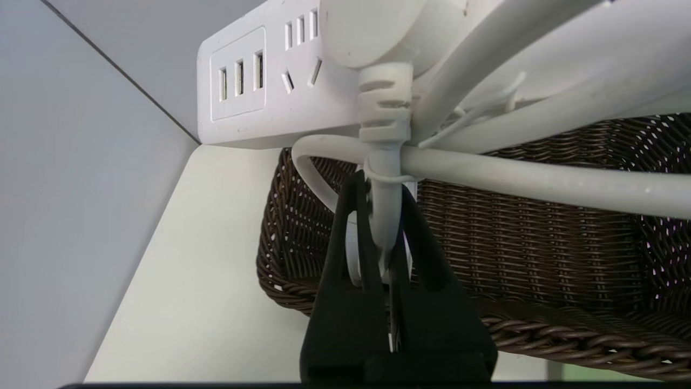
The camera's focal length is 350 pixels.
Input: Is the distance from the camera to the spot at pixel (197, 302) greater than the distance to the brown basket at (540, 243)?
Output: yes
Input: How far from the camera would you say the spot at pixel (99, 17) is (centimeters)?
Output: 31.2 cm
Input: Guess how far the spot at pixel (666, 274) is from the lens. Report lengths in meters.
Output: 0.236 m
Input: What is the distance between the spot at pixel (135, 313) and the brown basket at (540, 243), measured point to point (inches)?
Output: 16.0 in
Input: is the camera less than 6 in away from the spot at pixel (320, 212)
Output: no
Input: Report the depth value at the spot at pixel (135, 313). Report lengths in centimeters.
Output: 37.5 cm
